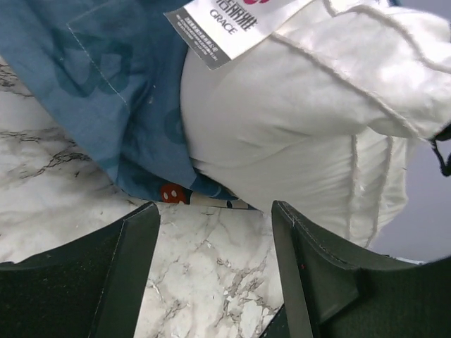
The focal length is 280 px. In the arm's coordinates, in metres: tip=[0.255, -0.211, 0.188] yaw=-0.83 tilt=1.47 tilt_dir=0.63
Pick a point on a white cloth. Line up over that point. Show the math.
White cloth: at (311, 122)
Spot straight below the gripper: (80, 262)
Offset right in the image ≈ 0.020 m
Offset up in the image ≈ 0.040 m
Image right, in the arm's axes = (cos(yaw), sin(yaw)) = (cos(-0.83), sin(-0.83)) = (0.675, -0.738)
Image up, in the arm's axes = (-sin(yaw), cos(yaw)) = (0.738, 0.675)
Move = offset right * image right + offset up * image up = 0.020 * (0.675, -0.738) + 0.040 * (0.738, 0.675) = (0.043, 0.012) m
New position = tip + move = (0.255, -0.211) + (0.043, 0.012) = (0.298, -0.199) m
Length of the move = sqrt(0.043^2 + 0.012^2) = 0.045 m
Lined up before moving (within 0.02 m)? 0.045 >= 0.02, so no
